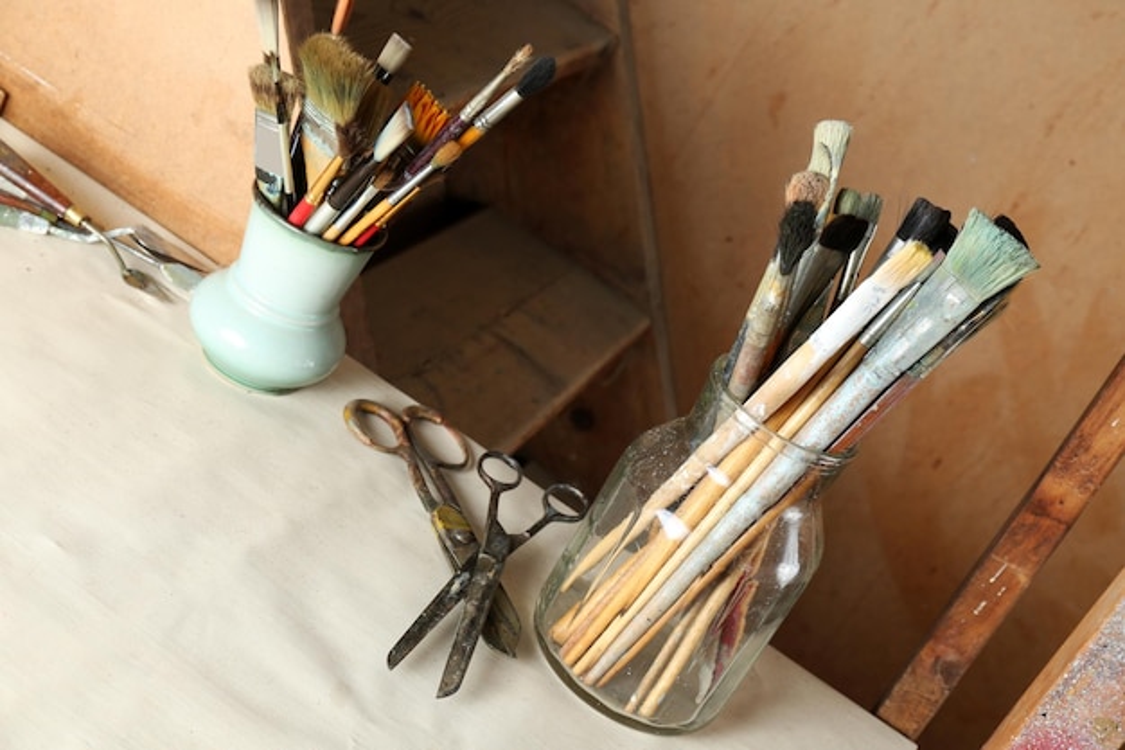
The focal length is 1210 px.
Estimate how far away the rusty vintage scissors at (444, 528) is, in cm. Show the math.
Opposite edges: (351, 400), (515, 656)
True span parallel to the image plane ≈ 23.8 cm
Apparent span = √((515 - 351)² + (656 - 400)²) = 304 px
Depth = focal length · true span / apparent span = 1210 · 23.8 / 304 = 94.7 cm
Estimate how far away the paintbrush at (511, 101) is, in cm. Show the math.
Opposite edges: (462, 149), (555, 59)
True span parallel to the image plane ≈ 8.4 cm
Apparent span = √((555 - 462)² + (149 - 59)²) = 129 px
Depth = focal length · true span / apparent span = 1210 · 8.4 / 129 = 78.8 cm
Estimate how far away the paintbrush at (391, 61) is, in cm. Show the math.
Opposite edges: (405, 39), (377, 77)
True span parallel to the image plane ≈ 3.2 cm
Apparent span = √((405 - 377)² + (77 - 39)²) = 47 px
Depth = focal length · true span / apparent span = 1210 · 3.2 / 47 = 82.4 cm
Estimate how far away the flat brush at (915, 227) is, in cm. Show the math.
Opposite edges: (920, 198), (884, 262)
True span parallel to the image plane ≈ 4.2 cm
Apparent span = √((920 - 884)² + (262 - 198)²) = 73 px
Depth = focal length · true span / apparent span = 1210 · 4.2 / 73 = 69.6 cm
